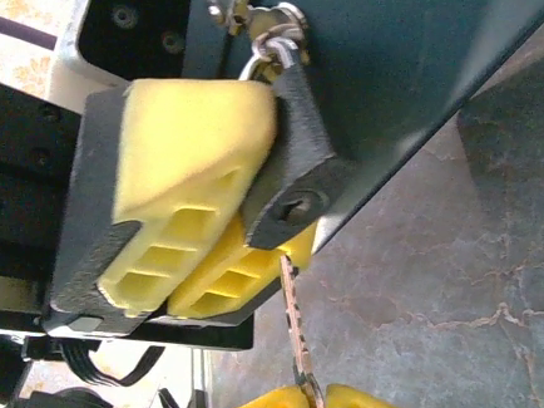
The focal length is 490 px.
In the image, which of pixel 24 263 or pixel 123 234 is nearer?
pixel 123 234

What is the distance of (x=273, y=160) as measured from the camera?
0.103 metres

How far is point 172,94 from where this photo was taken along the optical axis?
0.110 metres

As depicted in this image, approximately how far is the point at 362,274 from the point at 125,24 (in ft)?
0.581

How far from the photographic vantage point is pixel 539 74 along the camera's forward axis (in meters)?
0.198

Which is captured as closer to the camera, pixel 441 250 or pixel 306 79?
pixel 306 79

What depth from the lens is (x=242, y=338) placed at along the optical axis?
0.174 meters

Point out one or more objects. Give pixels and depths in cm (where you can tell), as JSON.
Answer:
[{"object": "key", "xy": [298, 332]}, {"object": "keyhole", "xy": [306, 200], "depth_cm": 10.1}, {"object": "blue tin", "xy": [441, 43], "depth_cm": 8.7}, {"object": "padlock", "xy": [306, 156], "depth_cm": 9.5}]

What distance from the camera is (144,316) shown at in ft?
0.444

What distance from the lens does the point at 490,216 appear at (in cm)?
19.3

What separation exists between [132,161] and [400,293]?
0.165m

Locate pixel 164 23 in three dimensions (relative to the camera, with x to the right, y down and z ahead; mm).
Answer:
(-38, -64, 182)

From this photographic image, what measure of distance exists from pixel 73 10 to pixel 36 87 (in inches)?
19.34

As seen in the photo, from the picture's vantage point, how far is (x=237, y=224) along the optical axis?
11.5 cm

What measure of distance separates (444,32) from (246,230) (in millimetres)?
56

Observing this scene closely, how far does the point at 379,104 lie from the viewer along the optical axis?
4.18 inches

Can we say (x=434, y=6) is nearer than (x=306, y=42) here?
Yes

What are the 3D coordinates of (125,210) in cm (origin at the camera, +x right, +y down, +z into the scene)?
(-2.9, 0.1, 10.3)
